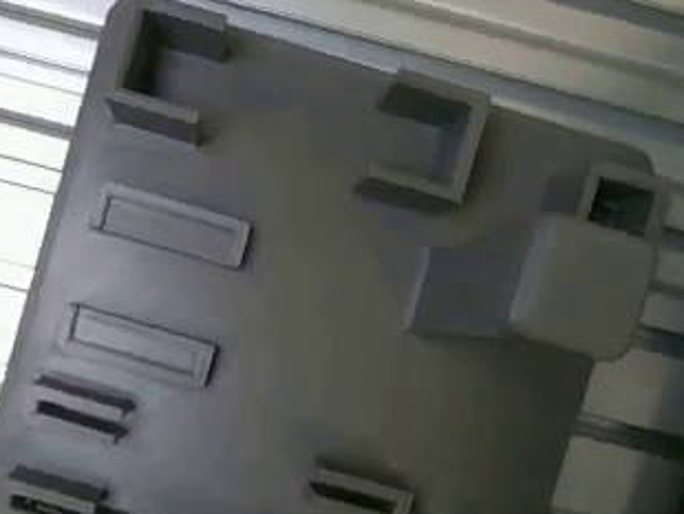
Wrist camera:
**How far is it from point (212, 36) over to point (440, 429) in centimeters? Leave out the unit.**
16.8

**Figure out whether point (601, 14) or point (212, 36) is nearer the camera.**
point (212, 36)

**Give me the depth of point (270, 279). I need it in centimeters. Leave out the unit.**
33.3

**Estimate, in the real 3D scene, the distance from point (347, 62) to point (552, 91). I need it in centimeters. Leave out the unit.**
8.2

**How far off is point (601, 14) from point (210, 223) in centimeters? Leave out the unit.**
17.3

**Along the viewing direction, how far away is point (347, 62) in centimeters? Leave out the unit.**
34.4

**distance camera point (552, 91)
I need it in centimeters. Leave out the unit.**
36.2

